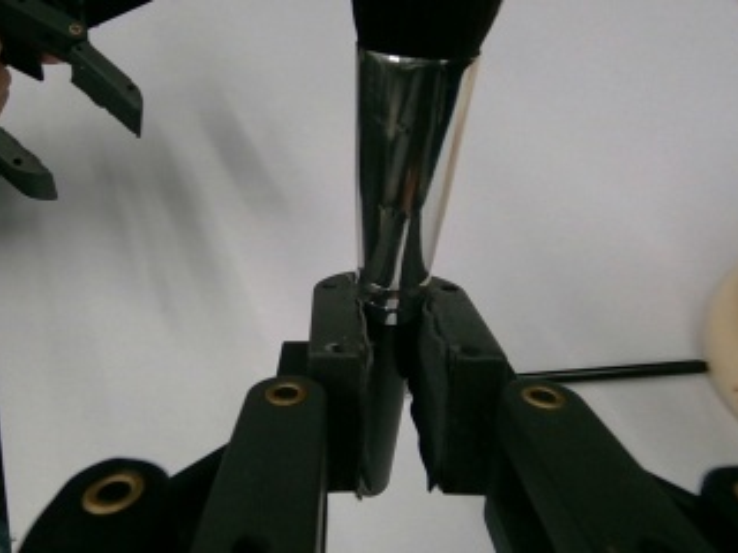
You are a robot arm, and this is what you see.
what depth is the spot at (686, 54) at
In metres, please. 0.316
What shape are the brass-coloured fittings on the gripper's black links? Round rings
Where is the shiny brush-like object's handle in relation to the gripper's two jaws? Between the two jaws
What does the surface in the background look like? It is a plain, smooth, pale grey or white surface with some soft shadows on it.
